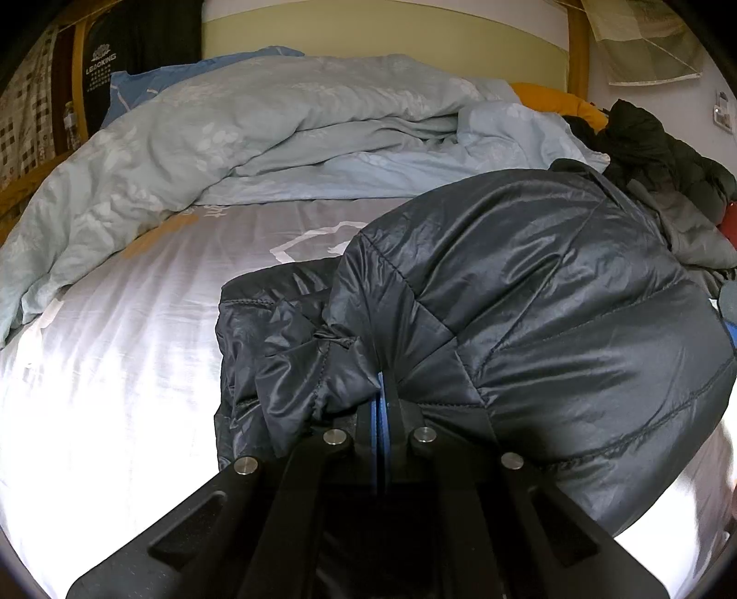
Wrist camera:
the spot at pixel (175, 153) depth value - 0.349 meters
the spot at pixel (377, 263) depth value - 0.121 meters
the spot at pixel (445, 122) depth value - 0.544 meters
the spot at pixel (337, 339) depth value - 0.116 meters
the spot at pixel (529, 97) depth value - 0.641 meters
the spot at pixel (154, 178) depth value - 0.337 meters
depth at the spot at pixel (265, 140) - 0.404 meters
